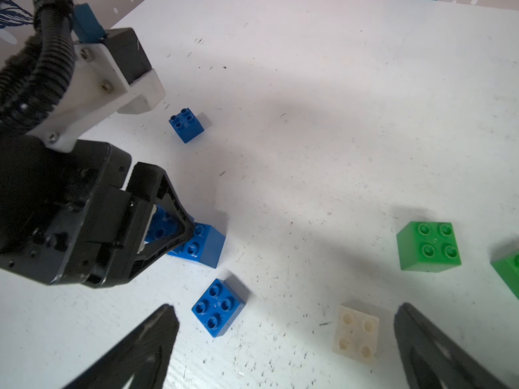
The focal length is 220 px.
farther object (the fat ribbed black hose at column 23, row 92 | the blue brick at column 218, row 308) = The blue brick
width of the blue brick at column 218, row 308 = 0.035 m
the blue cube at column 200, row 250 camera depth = 0.199 m
